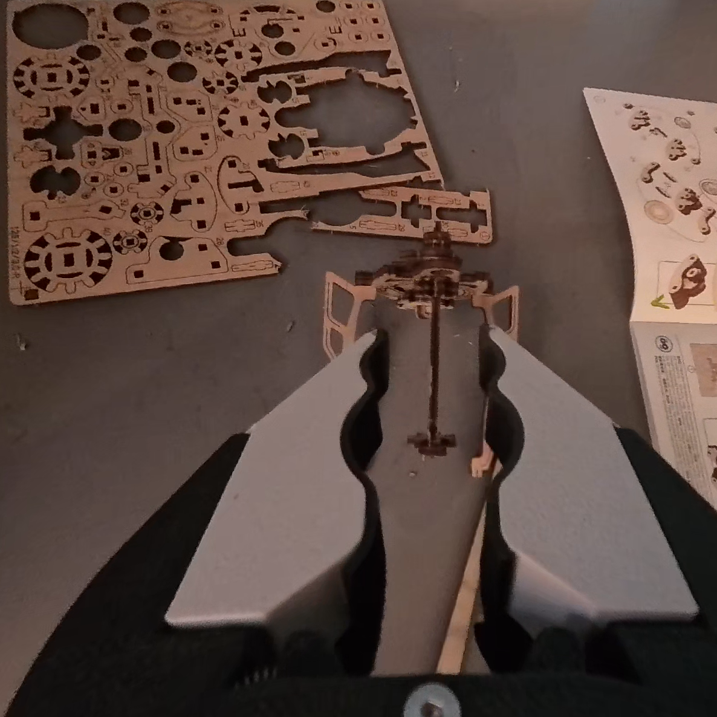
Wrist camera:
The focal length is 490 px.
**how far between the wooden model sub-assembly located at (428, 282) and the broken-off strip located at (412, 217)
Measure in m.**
Around 0.081 m.

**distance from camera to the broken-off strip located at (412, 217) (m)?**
It's roughly 0.234 m from the lens.

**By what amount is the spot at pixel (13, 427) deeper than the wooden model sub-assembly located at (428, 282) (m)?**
Roughly 0.033 m.

